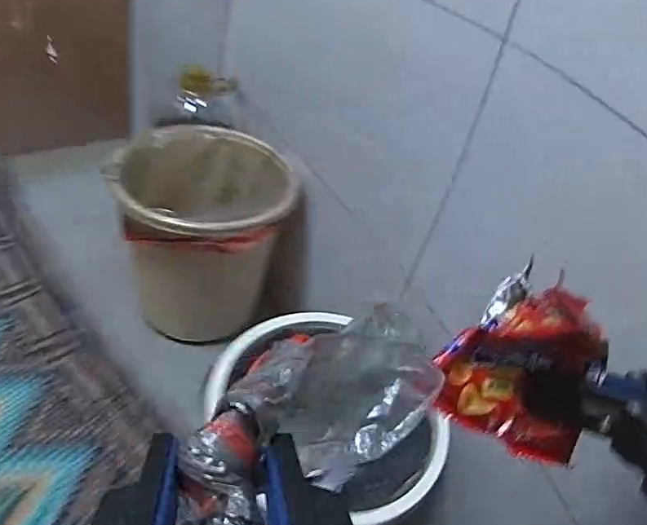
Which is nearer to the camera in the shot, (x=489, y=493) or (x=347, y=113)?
(x=489, y=493)

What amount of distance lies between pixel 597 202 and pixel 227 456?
36.5cm

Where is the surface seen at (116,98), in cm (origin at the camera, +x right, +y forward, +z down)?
(-45.0, 102.3, -38.4)

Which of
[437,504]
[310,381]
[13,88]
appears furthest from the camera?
[13,88]

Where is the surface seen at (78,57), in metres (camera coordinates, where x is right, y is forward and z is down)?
(-0.492, 0.908, -0.452)

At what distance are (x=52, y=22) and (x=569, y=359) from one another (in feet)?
3.418

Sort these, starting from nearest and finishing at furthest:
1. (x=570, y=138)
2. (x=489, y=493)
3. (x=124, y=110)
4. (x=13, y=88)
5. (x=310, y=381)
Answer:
(x=310, y=381)
(x=570, y=138)
(x=489, y=493)
(x=13, y=88)
(x=124, y=110)

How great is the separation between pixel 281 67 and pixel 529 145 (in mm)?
452

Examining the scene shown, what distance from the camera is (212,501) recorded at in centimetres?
10.1

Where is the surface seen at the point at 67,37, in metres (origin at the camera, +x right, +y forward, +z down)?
(-0.498, 0.861, -0.485)

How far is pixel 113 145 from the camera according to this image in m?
1.099

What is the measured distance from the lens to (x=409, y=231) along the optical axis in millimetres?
569

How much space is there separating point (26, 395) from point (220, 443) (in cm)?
14.7

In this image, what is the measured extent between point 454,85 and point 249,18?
18.52 inches

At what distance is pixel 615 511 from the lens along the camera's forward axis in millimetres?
359

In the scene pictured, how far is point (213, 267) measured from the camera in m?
0.682

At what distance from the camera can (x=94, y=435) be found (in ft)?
0.627

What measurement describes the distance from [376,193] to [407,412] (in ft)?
1.616

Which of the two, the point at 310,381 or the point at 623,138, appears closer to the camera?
the point at 310,381

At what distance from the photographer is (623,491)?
352 millimetres

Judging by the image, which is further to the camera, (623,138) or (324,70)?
(324,70)

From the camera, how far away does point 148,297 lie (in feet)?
2.489

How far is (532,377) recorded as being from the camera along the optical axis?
0.179 m
